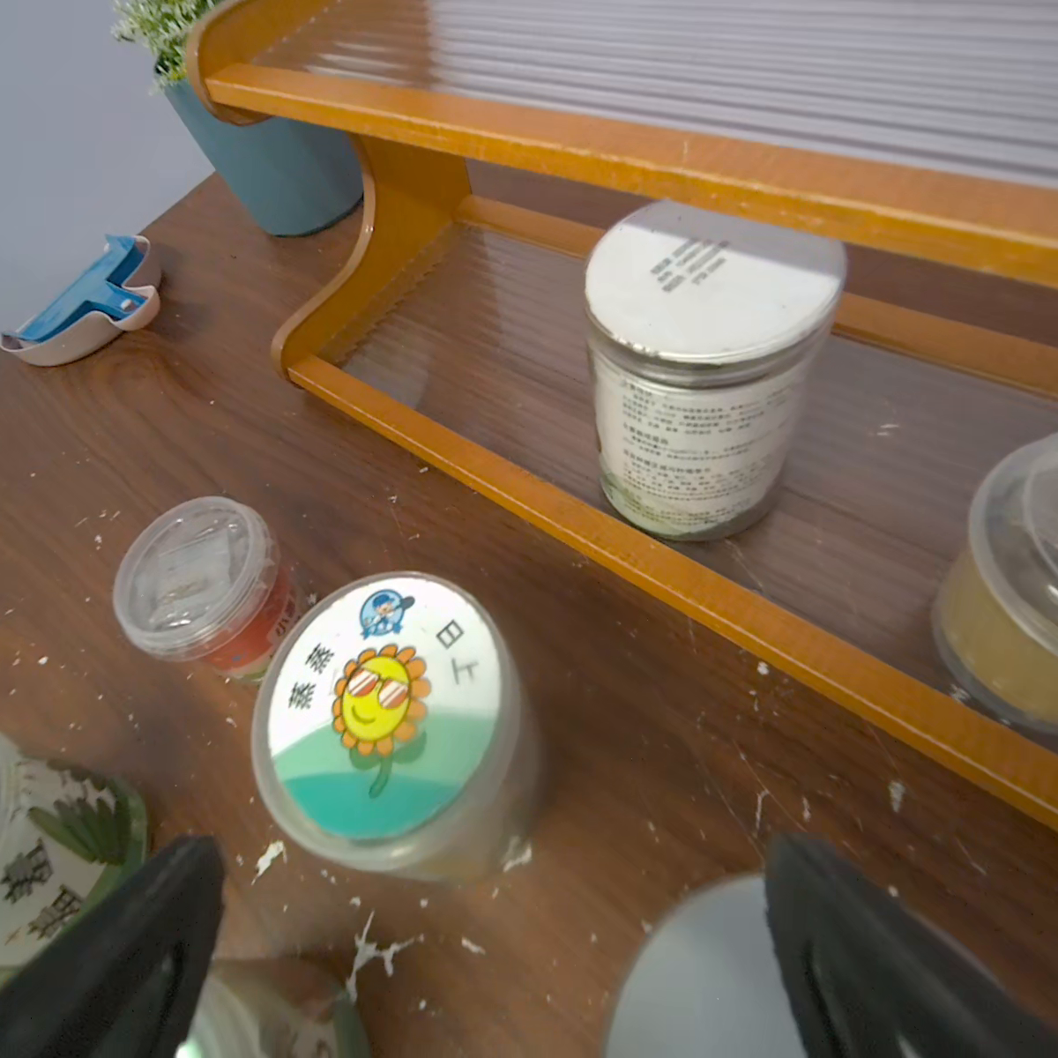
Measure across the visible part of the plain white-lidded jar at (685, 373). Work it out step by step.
Real span ≈ 7.7 cm
Edges: (590, 350), (801, 401)
Span in the image = √((801 - 590)² + (401 - 350)²) = 217 px
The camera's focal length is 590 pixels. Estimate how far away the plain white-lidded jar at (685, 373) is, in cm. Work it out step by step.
Distance = focal length × real span / span in the image = 590 × 7.7 / 217 = 20.9 cm
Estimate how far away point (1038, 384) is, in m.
0.280
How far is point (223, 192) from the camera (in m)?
0.606
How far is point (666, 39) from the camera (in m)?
0.214
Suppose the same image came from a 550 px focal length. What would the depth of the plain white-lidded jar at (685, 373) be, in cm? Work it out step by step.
Distance = focal length × real span / span in the image = 550 × 7.7 / 217 = 19.5 cm
